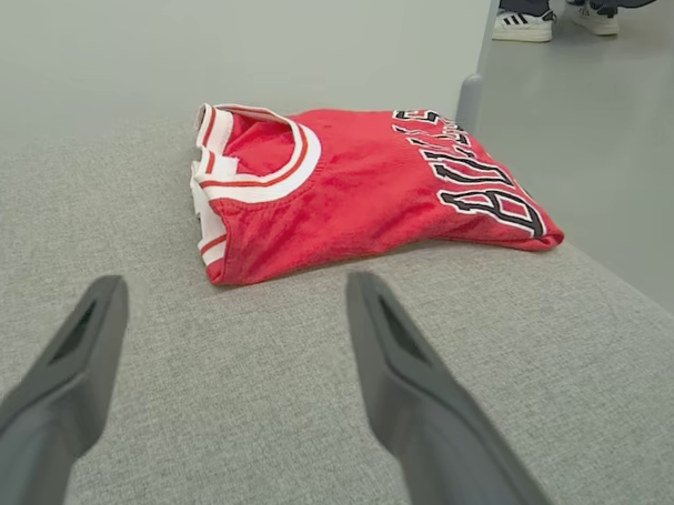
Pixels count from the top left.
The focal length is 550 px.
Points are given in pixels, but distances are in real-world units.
Between pixel (501, 406) and pixel (420, 448), the distance is 7.7 inches.
As for pixel (150, 89) and pixel (501, 406), the farther away is pixel (150, 89).
From the lens, pixel (413, 113) is about 17.5 inches away.
The extra depth of pixel (283, 54) over pixel (289, 408) is 24.6 inches.
The z-distance from the camera to pixel (205, 381) is 9.4 inches.
From the lens, pixel (420, 448) is about 3.1 inches away.
